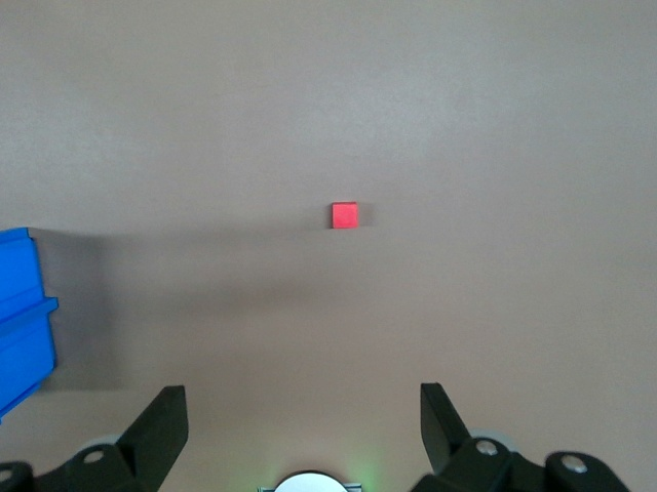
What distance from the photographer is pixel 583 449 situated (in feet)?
2.272

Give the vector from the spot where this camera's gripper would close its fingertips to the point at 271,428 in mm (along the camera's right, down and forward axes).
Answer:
(-91, 253, 517)

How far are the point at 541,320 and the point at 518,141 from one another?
0.948ft

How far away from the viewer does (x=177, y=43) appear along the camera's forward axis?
1.821 ft

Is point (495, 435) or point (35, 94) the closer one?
point (35, 94)

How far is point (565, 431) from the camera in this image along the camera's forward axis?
0.685 meters

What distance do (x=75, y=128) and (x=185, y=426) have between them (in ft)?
1.926

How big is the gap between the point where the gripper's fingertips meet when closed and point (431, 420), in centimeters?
5.3

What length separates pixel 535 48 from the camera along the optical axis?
55.8cm

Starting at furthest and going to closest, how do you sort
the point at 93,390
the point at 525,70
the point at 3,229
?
1. the point at 93,390
2. the point at 3,229
3. the point at 525,70

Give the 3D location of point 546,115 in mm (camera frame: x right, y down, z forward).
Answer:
(316, -194, 577)

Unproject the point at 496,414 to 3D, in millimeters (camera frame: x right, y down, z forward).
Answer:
(285, 288, 678)

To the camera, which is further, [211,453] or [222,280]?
[211,453]

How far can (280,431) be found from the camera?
0.682 meters

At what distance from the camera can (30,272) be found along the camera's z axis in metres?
0.596

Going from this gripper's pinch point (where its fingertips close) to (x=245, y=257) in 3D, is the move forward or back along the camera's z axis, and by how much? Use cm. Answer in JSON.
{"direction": "forward", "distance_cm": 45.6}

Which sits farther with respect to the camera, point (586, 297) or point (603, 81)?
point (586, 297)

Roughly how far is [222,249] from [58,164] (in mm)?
273

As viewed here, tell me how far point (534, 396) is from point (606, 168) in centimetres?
38.7

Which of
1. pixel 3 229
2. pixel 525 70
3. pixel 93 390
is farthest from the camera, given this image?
pixel 93 390

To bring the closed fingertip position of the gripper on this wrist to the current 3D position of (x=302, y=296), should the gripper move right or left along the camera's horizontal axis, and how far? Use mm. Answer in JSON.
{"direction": "left", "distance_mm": 35}

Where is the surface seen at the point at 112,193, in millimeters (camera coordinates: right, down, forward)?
(-331, -83, 598)

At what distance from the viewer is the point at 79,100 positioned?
571 millimetres

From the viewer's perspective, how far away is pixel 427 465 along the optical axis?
0.697m

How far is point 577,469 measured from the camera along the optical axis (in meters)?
0.093

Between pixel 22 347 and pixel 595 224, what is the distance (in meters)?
0.880

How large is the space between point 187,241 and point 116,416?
340 mm
